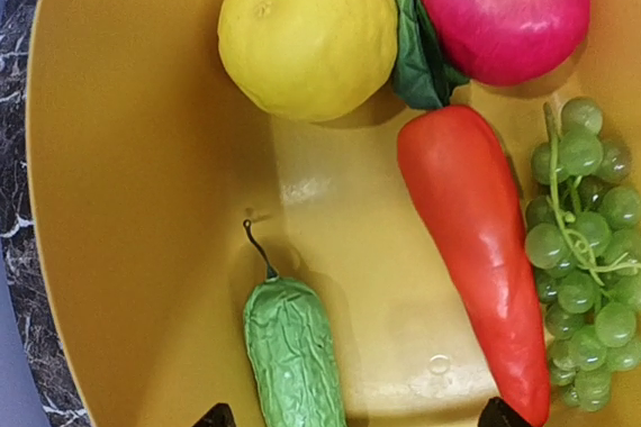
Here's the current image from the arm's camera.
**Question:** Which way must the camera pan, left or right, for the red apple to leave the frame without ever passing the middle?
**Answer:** left

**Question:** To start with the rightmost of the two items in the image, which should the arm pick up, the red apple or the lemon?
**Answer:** the red apple

